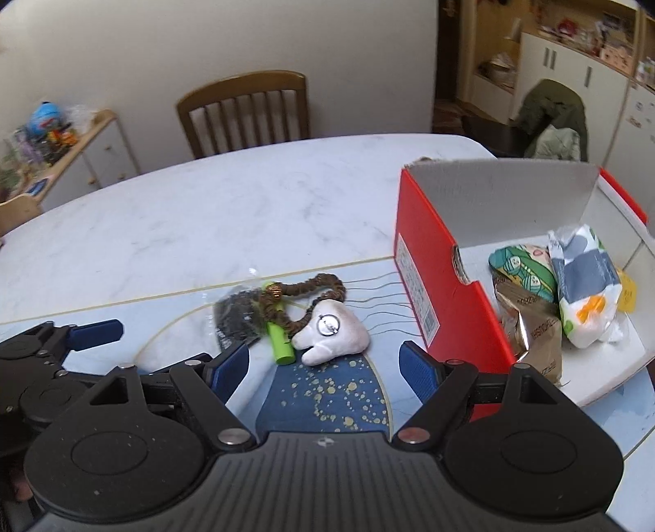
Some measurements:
**Question:** Which object, the red box located at (438,262) or the brown scrunchie located at (307,290), has more distance to the camera?
**Answer:** The brown scrunchie

**Question:** camera to the spot at (262,92) distance pls
**Answer:** Around 87.8 cm

**Question:** Estimate the distance from the camera to the white tooth-shaped toy located at (331,334).
**Answer:** Around 23.4 cm

**Question:** Compared with the wooden chair located at (245,112), is the spot at (291,280) closer to the camera? Write 1 for yes and 0 for no.
**Answer:** 1

**Question:** I'd like the distance from the camera to the green tube located at (279,346).
**Answer:** Around 24.1 cm

**Question:** How far does the camera sit from the spot at (134,255)?
**Answer:** Around 35.1 cm

